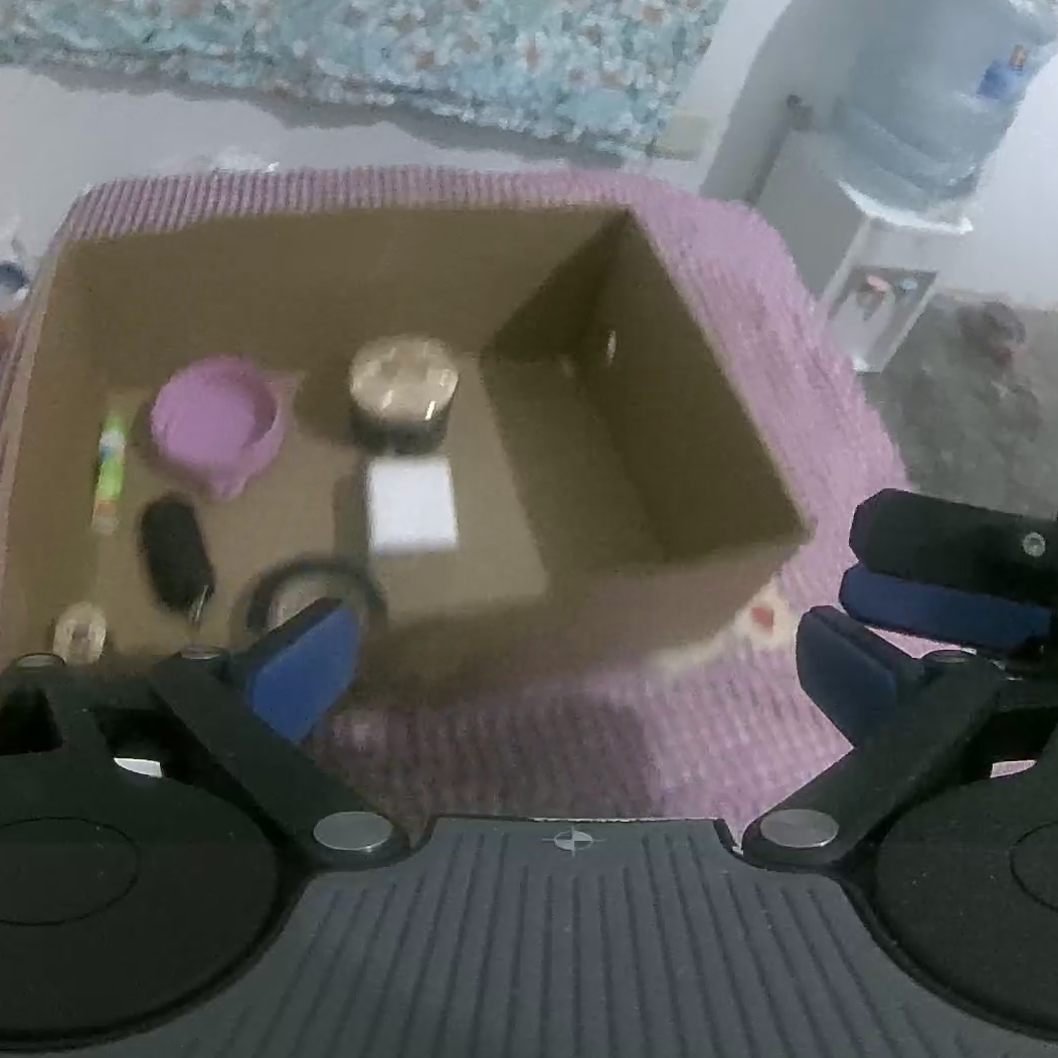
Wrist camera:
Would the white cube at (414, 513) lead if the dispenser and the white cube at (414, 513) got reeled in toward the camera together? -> yes
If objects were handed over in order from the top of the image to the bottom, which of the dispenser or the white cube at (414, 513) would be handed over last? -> the white cube
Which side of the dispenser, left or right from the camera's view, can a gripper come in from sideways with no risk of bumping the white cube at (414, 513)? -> right
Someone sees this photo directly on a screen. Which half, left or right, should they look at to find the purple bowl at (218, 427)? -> left
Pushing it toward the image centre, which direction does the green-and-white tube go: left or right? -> right
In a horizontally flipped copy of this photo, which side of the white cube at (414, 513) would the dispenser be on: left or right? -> left
